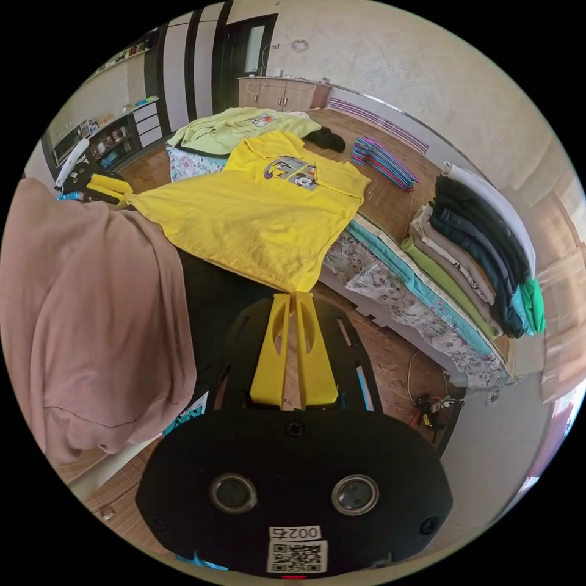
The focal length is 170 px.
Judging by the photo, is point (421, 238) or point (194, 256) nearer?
point (194, 256)

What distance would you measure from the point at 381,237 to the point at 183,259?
2.120ft

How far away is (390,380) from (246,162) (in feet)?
5.29

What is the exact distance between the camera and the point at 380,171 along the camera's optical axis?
2.671ft

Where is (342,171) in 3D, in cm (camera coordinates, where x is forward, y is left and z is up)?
(69.7, -23.3, 61.0)

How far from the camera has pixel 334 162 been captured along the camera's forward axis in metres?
0.72

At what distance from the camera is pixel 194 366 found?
24.6cm

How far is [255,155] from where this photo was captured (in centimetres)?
63.2

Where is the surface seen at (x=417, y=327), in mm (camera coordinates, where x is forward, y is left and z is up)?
(808, -690, -180)

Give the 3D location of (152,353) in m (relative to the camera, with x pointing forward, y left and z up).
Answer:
(0.184, 0.204, -0.083)

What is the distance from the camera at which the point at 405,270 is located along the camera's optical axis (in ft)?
1.97

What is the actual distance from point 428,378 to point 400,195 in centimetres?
142.4

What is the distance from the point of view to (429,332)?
77.9cm

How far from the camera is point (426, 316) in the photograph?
2.300 ft

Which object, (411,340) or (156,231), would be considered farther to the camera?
(411,340)

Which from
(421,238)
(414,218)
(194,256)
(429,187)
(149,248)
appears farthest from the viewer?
(429,187)

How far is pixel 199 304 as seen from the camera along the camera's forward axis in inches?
10.60

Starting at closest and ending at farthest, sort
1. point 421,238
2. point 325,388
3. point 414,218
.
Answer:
point 325,388
point 421,238
point 414,218

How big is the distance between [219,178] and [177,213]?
0.32m

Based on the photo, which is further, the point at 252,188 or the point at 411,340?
the point at 411,340

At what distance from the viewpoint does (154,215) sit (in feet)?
0.97

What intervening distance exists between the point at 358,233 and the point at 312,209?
21.2 centimetres

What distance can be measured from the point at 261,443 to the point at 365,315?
122.9cm
